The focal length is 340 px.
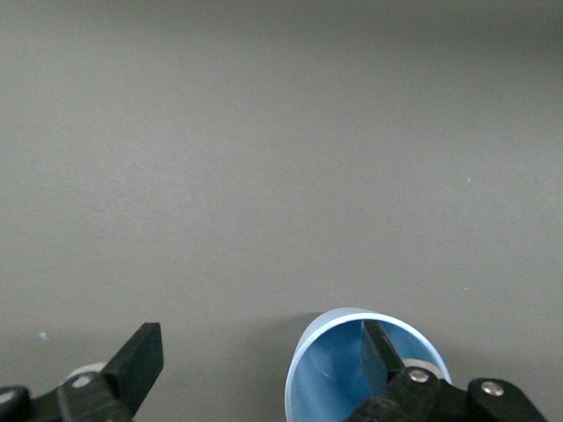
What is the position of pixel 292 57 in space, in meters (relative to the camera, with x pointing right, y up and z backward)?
(0.007, 0.142, -0.308)

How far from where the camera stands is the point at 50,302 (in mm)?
279

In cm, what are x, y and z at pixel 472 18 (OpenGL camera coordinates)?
(17.2, 17.9, -30.8)

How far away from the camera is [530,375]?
0.843ft

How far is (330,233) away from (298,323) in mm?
77

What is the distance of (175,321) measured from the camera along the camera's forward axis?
273 millimetres

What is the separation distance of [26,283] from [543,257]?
1.391ft

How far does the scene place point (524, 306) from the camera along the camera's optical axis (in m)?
0.265

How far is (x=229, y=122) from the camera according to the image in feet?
0.982

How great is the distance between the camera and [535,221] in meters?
0.276

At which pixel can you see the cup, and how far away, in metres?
(325, 378), 0.254 metres

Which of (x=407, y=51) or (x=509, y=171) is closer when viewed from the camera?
(x=509, y=171)

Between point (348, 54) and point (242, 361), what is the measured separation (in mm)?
279

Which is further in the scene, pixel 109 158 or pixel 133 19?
pixel 133 19

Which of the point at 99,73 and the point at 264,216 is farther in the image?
the point at 99,73

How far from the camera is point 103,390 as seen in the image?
0.336 feet

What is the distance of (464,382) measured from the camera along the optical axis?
257 mm

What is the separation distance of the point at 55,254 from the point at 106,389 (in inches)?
9.03
